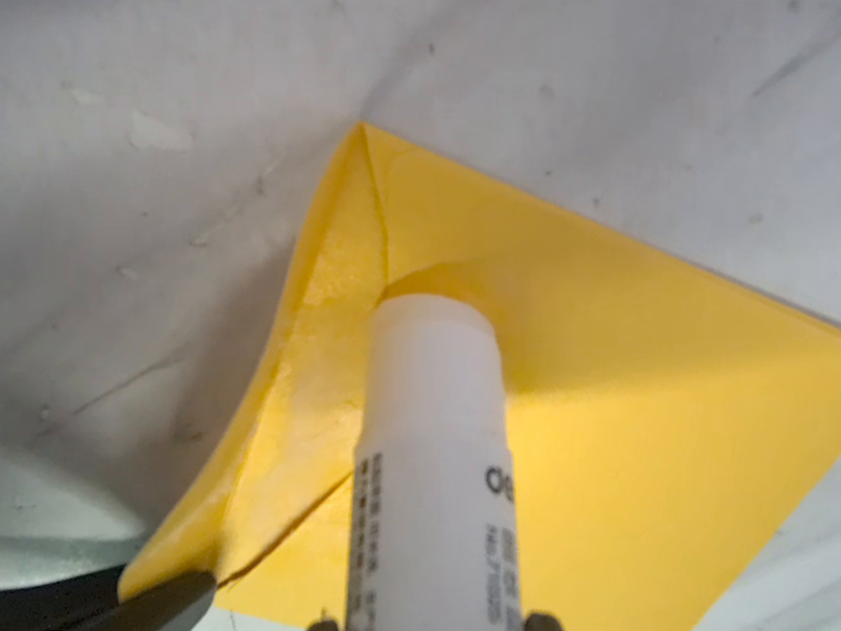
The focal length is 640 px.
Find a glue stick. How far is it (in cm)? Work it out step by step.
Position in the image: (435, 460)
Opposite edges: (348, 583), (518, 583)
Apparent size = 518 - 348 = 170 px
True size ≈ 2.3 cm
Distance = focal length * true size / apparent size = 640 * 2.3 / 170 = 8.7 cm
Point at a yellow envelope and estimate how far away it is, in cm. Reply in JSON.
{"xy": [661, 442], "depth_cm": 12.9}
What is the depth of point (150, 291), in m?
0.114
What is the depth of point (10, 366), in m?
0.121
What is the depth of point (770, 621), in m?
0.155
